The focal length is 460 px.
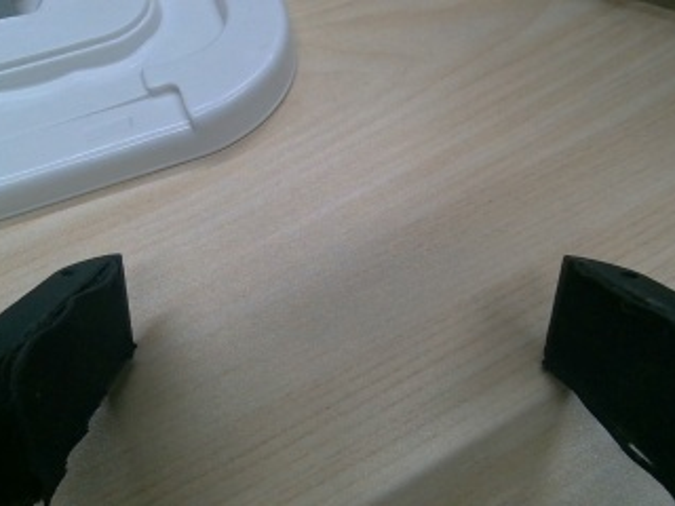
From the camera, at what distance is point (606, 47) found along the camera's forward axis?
150mm

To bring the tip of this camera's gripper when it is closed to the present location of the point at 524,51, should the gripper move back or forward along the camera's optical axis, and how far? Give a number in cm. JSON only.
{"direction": "forward", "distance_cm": 3.3}

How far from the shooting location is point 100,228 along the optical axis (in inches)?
4.24

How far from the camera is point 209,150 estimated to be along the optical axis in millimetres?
118

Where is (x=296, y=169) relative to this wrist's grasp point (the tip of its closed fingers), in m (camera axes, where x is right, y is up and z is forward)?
(-0.011, 0.028, 0.007)

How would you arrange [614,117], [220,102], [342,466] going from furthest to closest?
1. [614,117]
2. [220,102]
3. [342,466]

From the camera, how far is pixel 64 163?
0.342ft

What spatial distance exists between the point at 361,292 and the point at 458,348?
0.024 metres

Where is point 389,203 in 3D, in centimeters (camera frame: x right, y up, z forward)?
(1.3, 1.3, 11.7)

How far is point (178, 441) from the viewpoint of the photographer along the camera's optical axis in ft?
0.289

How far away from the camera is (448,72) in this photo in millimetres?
140

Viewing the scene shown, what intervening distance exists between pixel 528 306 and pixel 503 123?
0.179 ft

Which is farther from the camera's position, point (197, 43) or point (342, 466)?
point (197, 43)

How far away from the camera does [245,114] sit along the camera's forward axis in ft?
0.387

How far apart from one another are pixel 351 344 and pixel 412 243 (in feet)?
0.097

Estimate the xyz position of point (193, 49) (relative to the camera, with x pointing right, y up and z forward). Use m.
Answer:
(-0.042, 0.059, 0.128)

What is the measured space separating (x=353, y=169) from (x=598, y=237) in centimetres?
6.2

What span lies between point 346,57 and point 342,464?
0.113 metres

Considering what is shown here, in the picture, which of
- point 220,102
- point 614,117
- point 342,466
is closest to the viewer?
point 342,466

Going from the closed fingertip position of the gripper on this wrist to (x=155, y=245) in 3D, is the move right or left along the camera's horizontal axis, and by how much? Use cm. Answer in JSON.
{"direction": "left", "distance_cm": 4.4}

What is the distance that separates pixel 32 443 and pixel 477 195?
0.107m

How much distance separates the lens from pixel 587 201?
0.122m

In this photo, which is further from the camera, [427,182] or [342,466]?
[427,182]

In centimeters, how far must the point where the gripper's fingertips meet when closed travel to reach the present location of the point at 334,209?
1.7

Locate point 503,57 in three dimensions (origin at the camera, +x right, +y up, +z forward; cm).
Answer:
(5.0, 6.0, 14.4)

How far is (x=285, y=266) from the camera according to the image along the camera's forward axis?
107mm
